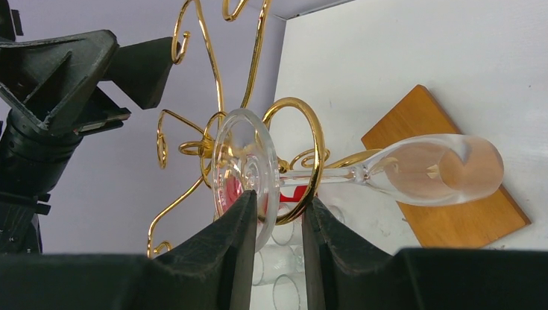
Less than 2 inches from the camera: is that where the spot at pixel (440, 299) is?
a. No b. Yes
b. Yes
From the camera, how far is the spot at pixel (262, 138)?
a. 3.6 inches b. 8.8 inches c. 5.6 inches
c. 5.6 inches
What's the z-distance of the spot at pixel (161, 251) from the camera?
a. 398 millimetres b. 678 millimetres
b. 678 millimetres
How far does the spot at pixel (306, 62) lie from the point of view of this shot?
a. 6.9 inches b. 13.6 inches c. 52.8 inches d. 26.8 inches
d. 26.8 inches
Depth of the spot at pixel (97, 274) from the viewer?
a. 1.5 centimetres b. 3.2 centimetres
b. 3.2 centimetres
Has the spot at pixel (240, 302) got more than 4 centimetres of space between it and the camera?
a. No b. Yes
b. Yes
